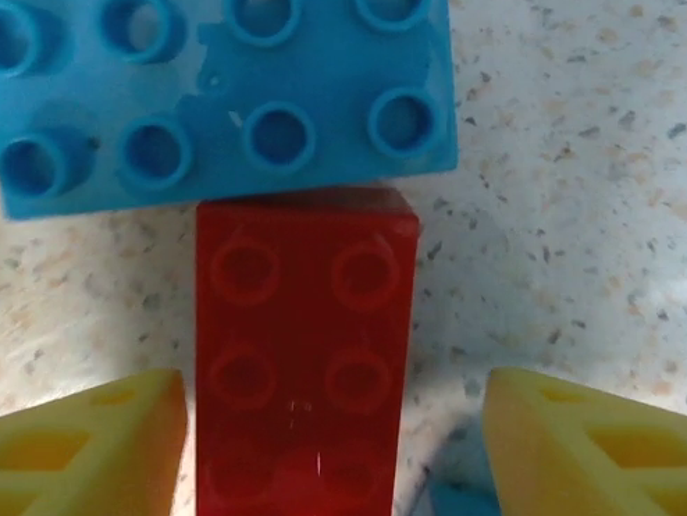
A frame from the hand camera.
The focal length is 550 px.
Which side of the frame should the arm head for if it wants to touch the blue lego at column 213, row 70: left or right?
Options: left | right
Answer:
left
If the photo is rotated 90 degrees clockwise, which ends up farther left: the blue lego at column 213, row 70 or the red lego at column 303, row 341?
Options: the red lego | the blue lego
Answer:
the red lego
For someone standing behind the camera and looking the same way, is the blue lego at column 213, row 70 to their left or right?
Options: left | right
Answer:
left
